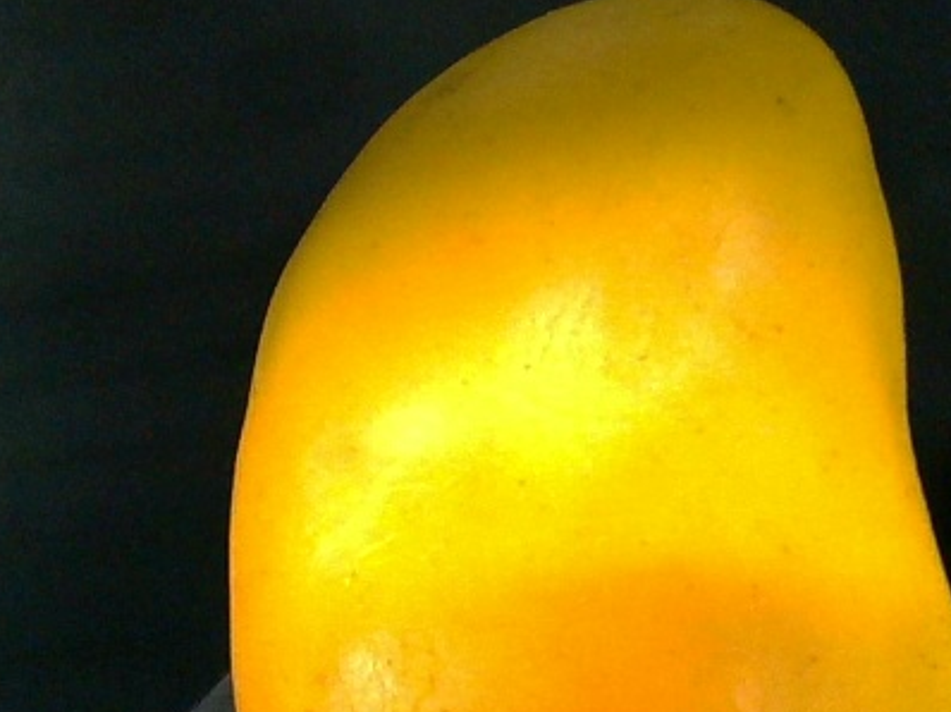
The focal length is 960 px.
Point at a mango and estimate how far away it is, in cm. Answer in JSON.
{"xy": [596, 519], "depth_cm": 6.3}
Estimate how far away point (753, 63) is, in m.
0.073
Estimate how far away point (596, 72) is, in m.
0.072
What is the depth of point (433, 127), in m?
0.075
